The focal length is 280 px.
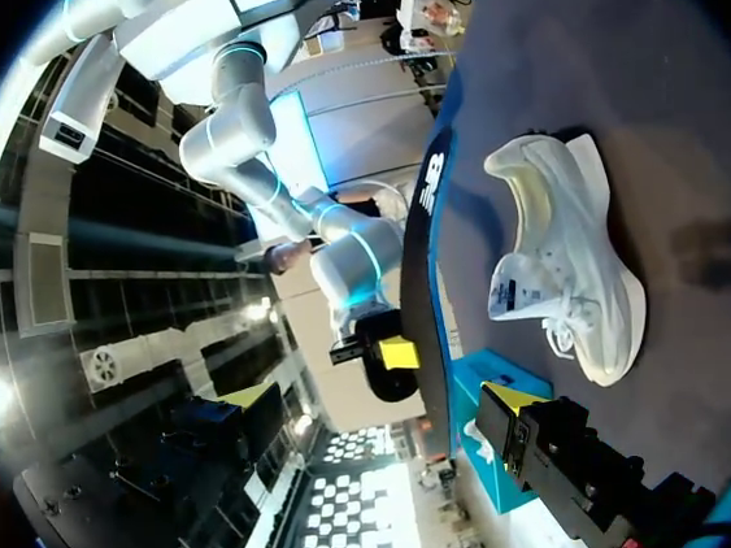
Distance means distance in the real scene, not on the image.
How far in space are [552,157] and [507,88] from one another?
7.50 inches

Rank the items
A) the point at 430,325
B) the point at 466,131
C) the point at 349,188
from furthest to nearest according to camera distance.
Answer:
the point at 349,188
the point at 466,131
the point at 430,325

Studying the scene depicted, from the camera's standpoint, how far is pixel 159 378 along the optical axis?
117.49 inches

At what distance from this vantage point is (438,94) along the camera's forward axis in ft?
6.818

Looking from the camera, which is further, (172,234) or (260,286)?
(260,286)

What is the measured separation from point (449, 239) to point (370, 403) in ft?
7.083

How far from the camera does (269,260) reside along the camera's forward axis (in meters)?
1.764

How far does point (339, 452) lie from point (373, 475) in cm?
99.7

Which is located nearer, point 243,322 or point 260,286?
point 243,322

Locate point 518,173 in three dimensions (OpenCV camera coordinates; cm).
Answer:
(16.4, -11.1, 25.0)

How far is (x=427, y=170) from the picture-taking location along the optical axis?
0.697 feet

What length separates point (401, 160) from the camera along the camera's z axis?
2.256 metres

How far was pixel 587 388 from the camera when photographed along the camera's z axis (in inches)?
11.03

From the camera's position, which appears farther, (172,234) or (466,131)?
(172,234)

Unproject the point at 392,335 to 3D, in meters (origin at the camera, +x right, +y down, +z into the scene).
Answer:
(0.029, 0.067, 0.294)

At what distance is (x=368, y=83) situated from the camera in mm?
2167

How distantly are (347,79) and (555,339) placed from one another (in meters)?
2.752

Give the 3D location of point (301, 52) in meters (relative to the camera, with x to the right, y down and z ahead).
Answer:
(-0.708, -2.335, 2.143)

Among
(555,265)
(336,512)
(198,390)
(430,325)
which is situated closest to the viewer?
(430,325)

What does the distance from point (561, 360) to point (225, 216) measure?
19.675ft

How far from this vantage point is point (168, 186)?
3652mm

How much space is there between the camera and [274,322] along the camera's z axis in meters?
6.089

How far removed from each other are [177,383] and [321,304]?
10.126ft
